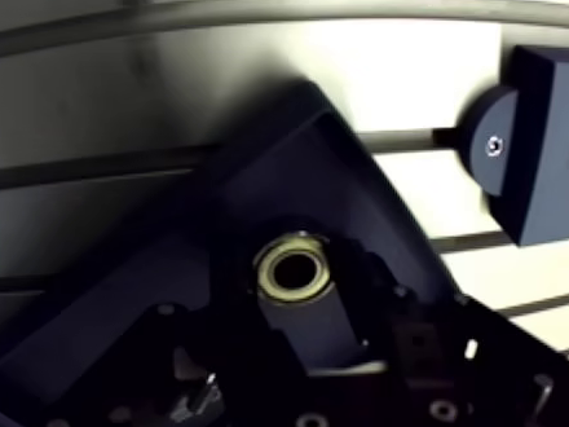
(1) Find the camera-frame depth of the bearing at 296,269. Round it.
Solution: 18cm
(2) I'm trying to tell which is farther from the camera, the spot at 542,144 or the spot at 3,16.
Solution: The spot at 542,144
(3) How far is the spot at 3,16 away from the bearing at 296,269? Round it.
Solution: 14cm
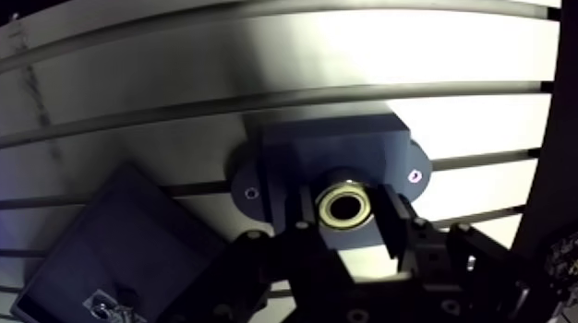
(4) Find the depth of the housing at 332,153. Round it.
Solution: 17cm
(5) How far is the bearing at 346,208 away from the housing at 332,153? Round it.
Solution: 3cm
